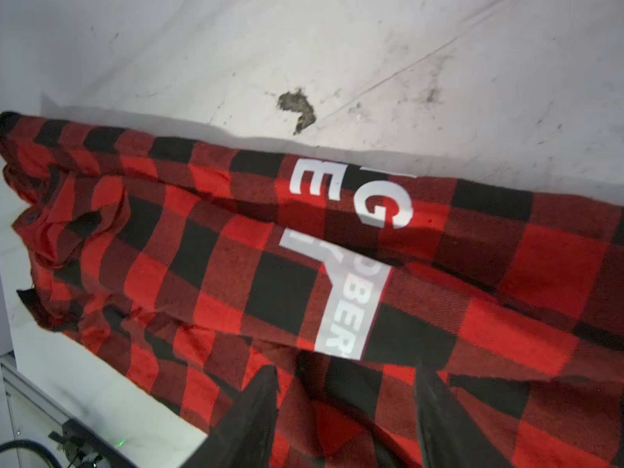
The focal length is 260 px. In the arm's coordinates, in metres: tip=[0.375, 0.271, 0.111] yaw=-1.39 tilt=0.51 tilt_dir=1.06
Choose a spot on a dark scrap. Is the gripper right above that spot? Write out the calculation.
Dark scrap: pixel (296, 107)
Going straight down, the gripper lands at: (375, 318)
Offset right in the image ~ -0.070 m
Offset up in the image ~ 0.114 m
Image right, in the arm's axes = (cos(yaw), sin(yaw)) = (cos(-1.39), sin(-1.39)) = (0.180, -0.984)
Image up, in the arm's axes = (-sin(yaw), cos(yaw)) = (0.984, 0.180)
Move = offset right * image right + offset up * image up = -0.070 * (0.180, -0.984) + 0.114 * (0.984, 0.180) = (0.100, 0.089) m
Target = tip + move = (0.375, 0.271) + (0.100, 0.089) = (0.475, 0.360) m
Length of the move = sqrt(0.100**2 + 0.089**2) = 0.134 m
Lined up (within 0.02 m)? 0.134 >= 0.02, so no
